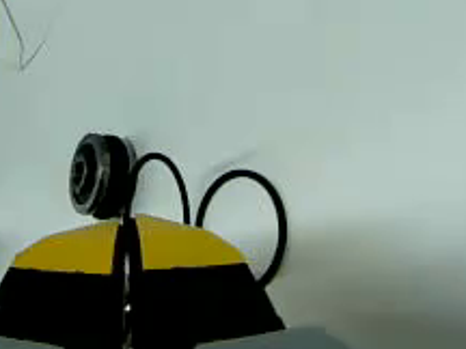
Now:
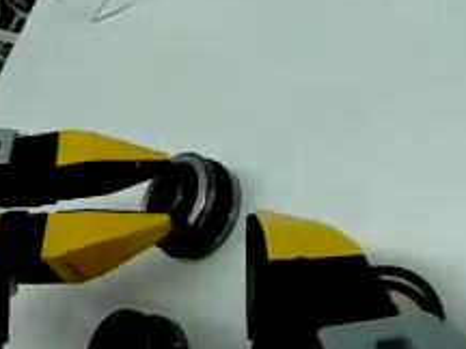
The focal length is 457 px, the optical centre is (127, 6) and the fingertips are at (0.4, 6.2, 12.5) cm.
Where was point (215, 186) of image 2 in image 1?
[109, 152]
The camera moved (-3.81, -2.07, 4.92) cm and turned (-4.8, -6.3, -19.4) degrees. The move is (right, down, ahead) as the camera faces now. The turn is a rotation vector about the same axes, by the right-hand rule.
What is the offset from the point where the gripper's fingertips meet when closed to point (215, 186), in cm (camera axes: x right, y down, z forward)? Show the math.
Match in image 1: (109, 152)
Lens distortion: too large to triangulate
Estimated depth ≈ 15.9 cm
Right of the camera ≈ 3.3 cm
Down from the camera ≈ 6.7 cm
From the fingertips = (right, down, depth) − fingertips = (3.3, 6.7, 15.9) − (0.4, 6.2, 12.5) = (2.9, 0.5, 3.4) cm
Between the fingers? no
